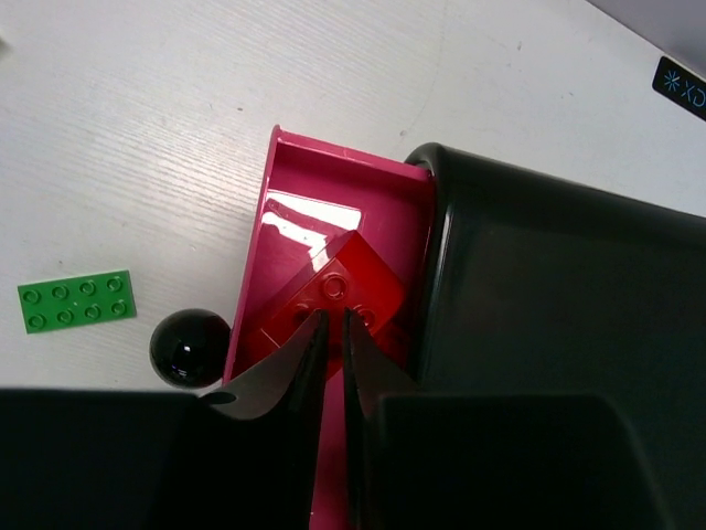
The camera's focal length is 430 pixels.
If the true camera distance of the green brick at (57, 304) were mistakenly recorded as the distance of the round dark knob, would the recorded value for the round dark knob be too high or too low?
Too high.
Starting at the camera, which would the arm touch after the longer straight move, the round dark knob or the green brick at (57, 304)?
The green brick.
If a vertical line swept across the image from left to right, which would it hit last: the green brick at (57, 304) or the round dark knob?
The round dark knob.
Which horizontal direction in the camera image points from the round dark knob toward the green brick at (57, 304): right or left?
Left.
